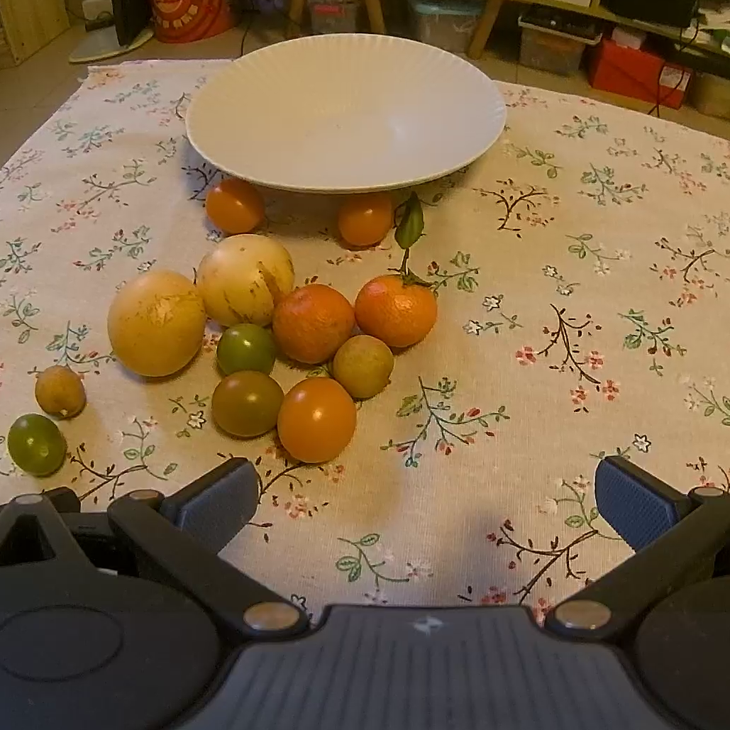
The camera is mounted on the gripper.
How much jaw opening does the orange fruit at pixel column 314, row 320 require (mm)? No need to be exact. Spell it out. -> thirty-seven millimetres
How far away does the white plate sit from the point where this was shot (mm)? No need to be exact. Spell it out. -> three hundred sixty-two millimetres
